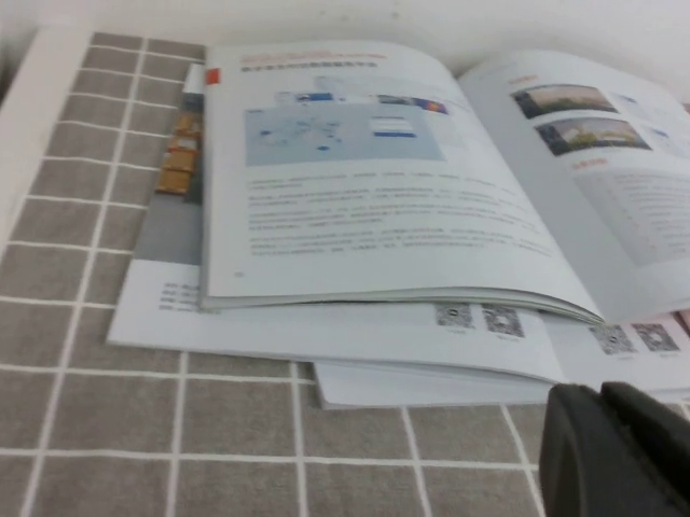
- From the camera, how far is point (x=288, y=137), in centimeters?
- Roughly 41.4 cm.
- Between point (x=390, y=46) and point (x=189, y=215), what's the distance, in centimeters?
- Roughly 25.7 cm.
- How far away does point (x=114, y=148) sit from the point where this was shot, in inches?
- Roughly 16.1 in.
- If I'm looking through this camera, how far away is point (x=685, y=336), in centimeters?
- Roughly 36.3 cm.
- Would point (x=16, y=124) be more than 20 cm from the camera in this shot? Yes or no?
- Yes.
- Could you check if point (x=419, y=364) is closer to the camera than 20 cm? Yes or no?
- No.
